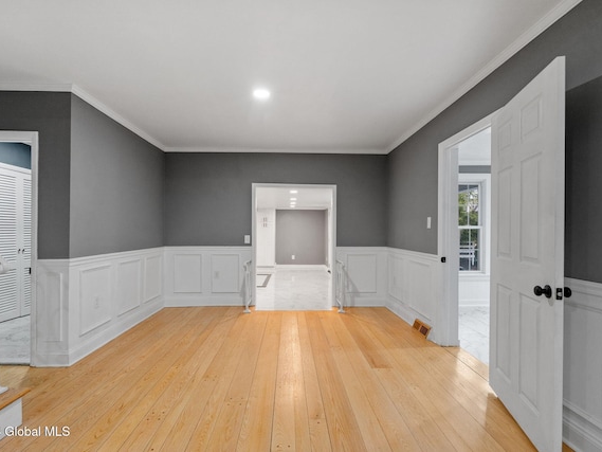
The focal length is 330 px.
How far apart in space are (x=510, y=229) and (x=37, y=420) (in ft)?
11.0

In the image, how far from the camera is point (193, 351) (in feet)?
11.0

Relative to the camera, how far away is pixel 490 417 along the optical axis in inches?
86.3

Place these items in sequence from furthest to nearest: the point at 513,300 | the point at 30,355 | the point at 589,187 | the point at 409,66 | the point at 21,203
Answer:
1. the point at 21,203
2. the point at 30,355
3. the point at 409,66
4. the point at 513,300
5. the point at 589,187

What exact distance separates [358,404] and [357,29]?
2575 mm

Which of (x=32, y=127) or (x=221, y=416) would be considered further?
(x=32, y=127)

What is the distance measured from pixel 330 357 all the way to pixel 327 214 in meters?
9.86

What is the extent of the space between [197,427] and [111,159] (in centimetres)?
302

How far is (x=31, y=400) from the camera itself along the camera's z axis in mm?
2396

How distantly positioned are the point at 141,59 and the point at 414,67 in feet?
7.15

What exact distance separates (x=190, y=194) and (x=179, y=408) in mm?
3694

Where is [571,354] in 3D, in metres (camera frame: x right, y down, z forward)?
(1.53, 0.72, 1.86)

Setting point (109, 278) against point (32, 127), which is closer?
point (32, 127)

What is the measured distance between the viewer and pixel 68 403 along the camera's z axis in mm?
2353

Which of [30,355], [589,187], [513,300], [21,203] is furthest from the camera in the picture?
[21,203]

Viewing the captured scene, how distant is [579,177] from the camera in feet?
6.08

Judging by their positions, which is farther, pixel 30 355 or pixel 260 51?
pixel 30 355

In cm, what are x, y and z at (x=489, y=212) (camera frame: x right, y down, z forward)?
(324, -24, 566)

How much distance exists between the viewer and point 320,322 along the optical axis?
4438 millimetres

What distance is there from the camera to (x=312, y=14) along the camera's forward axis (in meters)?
2.03

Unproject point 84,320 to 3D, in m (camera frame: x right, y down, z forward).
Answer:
(-2.13, 0.93, 3.23)

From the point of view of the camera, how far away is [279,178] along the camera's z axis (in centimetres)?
540

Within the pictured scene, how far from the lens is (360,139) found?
4.77m
